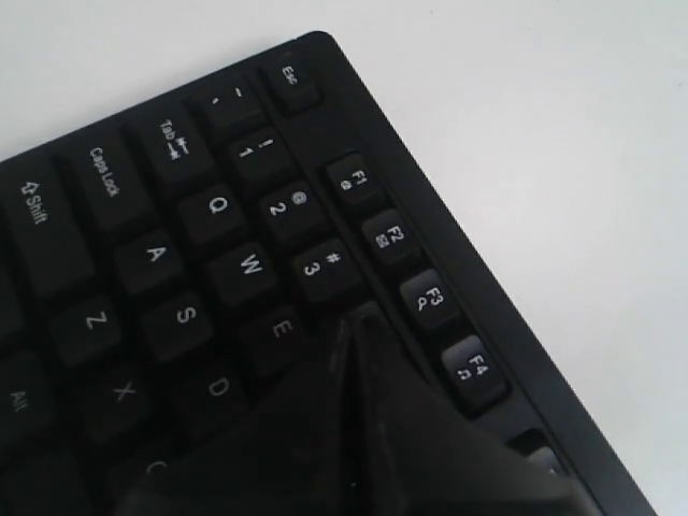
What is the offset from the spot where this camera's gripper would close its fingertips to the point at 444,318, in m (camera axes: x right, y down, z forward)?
(0.023, -0.014, 0.010)

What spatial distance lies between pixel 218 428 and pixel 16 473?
0.144ft

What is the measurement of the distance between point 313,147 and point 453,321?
0.198 ft

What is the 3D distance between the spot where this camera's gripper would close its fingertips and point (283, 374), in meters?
0.016

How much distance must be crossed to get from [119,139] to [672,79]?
18.9 centimetres

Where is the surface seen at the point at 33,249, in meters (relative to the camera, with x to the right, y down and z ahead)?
(-0.076, 0.003, 0.132)

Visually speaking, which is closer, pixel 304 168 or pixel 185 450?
pixel 185 450

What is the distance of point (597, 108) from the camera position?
0.612ft

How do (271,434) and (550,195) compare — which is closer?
(271,434)

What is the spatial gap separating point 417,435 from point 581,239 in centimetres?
12.1

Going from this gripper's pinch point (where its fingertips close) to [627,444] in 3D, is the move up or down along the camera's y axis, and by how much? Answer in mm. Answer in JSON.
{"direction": "down", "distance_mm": 23}

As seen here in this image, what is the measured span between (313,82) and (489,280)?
0.075 m

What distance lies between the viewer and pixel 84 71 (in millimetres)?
175

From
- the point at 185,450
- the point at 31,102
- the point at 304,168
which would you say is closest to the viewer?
the point at 185,450

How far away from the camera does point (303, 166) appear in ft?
0.478

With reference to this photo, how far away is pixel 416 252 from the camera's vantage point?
13.6cm

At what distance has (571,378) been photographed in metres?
0.152

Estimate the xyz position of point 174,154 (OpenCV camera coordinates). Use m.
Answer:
(-0.045, -0.022, 0.143)

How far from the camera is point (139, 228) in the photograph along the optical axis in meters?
0.136

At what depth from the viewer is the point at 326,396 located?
0.267 feet

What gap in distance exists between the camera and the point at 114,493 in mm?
114

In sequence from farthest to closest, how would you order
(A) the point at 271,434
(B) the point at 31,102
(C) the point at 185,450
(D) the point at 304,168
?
(B) the point at 31,102 > (D) the point at 304,168 > (C) the point at 185,450 > (A) the point at 271,434

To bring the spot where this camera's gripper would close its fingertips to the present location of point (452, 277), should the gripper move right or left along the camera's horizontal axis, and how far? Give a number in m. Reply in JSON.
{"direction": "right", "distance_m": 0.026}

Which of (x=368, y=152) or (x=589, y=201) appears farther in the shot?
(x=589, y=201)

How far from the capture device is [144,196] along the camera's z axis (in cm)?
13.8

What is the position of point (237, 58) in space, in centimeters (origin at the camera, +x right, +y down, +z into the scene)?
(-3.6, -6.1, 18.1)

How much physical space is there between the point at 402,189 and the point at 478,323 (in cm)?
4.0
